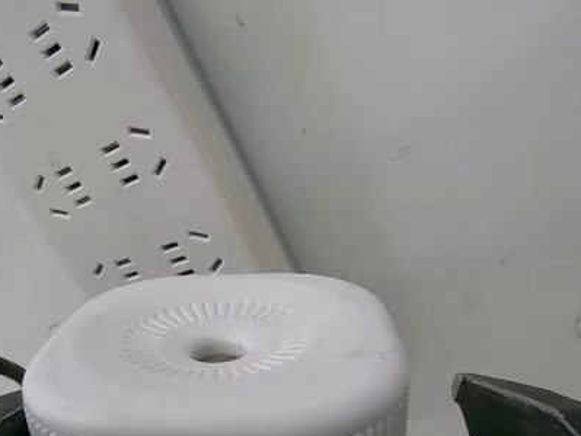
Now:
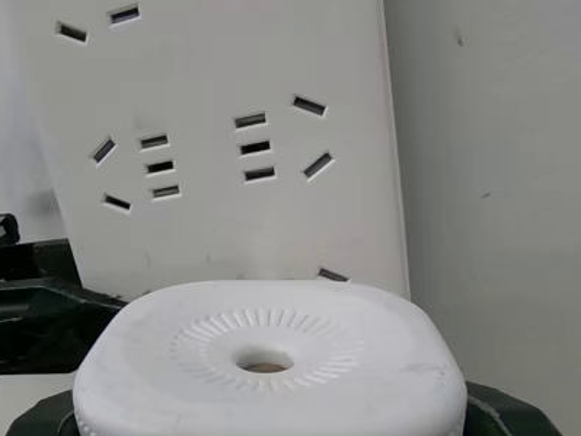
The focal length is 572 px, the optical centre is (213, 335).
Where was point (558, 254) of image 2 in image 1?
[377, 154]
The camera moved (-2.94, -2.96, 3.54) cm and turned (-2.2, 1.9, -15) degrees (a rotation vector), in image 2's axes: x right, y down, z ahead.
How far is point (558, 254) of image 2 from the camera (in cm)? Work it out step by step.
Match in image 1: (377, 154)
Lens distortion: small
Corrected for the turn = (377, 154) rotated by (2.2, -1.9, 15) degrees = (403, 178)
Shift in x = 403 − 558 = -155 px
Pixels from centre = 403 − 213 = 190 px
Depth = (focal length × move right − pixels from centre × move ahead) ÷ shift = (572 × (-2.94) − 190 × 3.54) ÷ (-155) = (-1681.68 − 672.6) ÷ (-155) = -2354.28 ÷ (-155) = 15.2 cm
